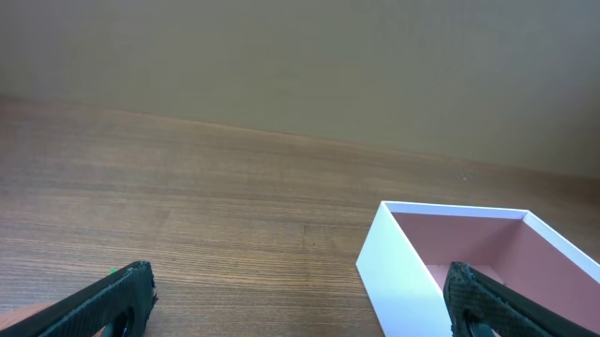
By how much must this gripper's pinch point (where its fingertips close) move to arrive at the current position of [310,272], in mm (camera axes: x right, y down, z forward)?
(11, 77, 230)

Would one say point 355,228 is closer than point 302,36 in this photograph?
Yes

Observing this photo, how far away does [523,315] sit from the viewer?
6.3cm

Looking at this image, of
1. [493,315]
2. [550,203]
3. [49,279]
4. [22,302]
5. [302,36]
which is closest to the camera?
[493,315]

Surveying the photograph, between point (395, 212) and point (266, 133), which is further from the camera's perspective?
point (266, 133)

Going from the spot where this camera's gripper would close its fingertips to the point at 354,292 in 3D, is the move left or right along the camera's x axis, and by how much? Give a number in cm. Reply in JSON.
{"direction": "right", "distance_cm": 5.6}

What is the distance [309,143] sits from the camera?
0.61 m

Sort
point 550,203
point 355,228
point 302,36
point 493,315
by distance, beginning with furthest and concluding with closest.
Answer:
point 550,203
point 302,36
point 355,228
point 493,315

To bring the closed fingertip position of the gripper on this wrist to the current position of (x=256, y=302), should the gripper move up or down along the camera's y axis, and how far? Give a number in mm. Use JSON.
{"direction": "down", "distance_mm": 90}

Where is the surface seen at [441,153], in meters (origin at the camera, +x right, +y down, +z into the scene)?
(0.321, -0.035, 0.696)

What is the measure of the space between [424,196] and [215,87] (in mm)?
426

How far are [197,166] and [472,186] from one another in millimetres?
506

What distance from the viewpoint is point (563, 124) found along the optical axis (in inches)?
26.96

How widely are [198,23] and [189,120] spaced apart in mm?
178

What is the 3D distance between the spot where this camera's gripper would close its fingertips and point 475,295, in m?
0.05

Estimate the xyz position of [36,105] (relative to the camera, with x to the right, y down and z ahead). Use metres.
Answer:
(-0.464, -0.112, 0.527)

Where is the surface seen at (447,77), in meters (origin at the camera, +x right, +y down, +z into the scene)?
(0.291, -0.183, 0.601)

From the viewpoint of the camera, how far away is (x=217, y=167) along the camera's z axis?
46.9 centimetres

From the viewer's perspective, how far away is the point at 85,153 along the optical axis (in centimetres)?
43.5

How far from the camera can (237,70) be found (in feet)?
1.84

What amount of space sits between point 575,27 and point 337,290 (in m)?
0.67

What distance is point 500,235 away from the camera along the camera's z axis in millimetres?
358

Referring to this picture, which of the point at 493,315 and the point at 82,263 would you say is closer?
the point at 493,315

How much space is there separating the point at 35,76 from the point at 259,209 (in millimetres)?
487

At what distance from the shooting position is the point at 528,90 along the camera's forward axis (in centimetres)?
63.1

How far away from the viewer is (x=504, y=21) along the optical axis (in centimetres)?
55.4

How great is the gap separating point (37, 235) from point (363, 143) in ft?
1.81
